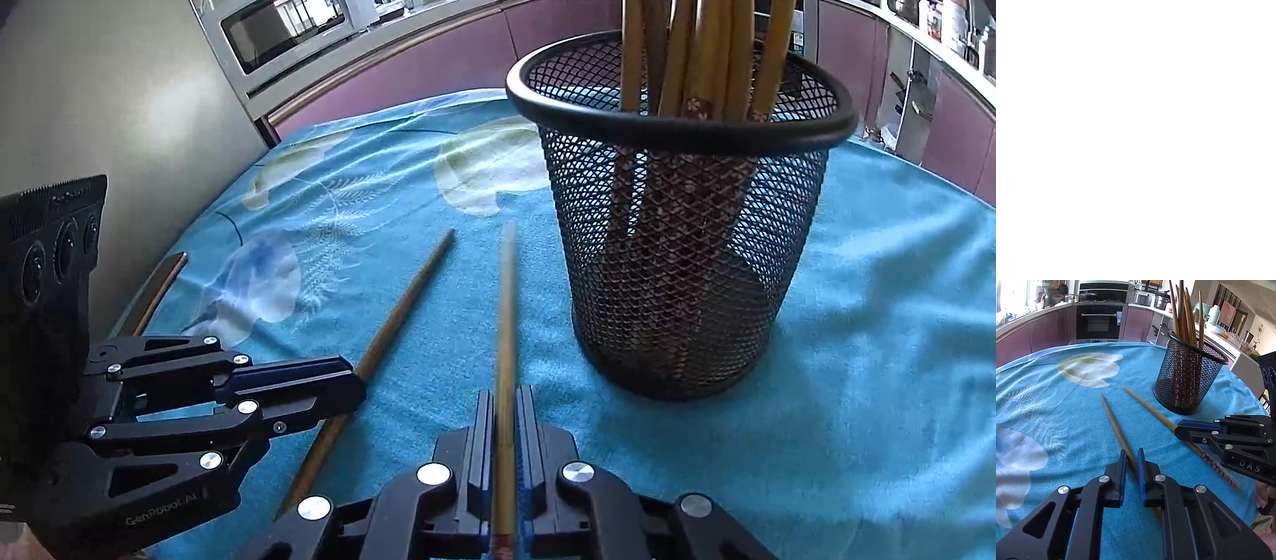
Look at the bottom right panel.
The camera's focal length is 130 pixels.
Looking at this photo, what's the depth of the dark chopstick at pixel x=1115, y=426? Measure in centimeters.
Estimated at 15 centimeters.
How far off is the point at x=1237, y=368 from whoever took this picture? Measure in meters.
It's roughly 0.51 meters from the lens.
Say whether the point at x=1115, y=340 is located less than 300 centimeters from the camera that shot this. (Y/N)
Y
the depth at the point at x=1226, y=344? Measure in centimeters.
Close to 51 centimeters.
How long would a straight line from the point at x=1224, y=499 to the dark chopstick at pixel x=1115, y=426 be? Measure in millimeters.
163 millimeters or so.
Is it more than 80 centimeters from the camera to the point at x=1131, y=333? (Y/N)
Y
